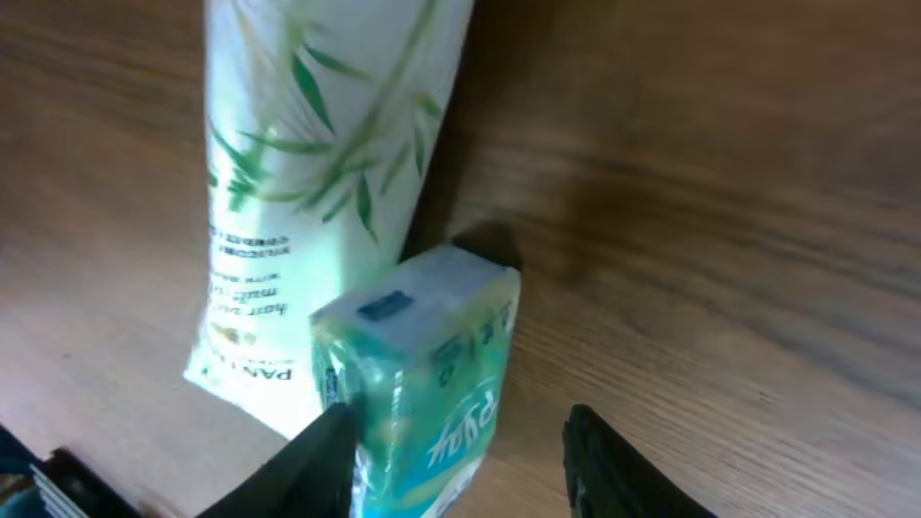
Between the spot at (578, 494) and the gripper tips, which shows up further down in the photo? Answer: The spot at (578, 494)
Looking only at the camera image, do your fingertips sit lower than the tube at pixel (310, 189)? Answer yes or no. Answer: Yes
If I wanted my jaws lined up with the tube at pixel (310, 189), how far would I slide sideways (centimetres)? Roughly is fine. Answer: Left by 3cm
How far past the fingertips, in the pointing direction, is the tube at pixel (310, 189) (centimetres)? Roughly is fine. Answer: Roughly 2cm
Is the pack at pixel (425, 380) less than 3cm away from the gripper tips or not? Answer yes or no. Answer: Yes
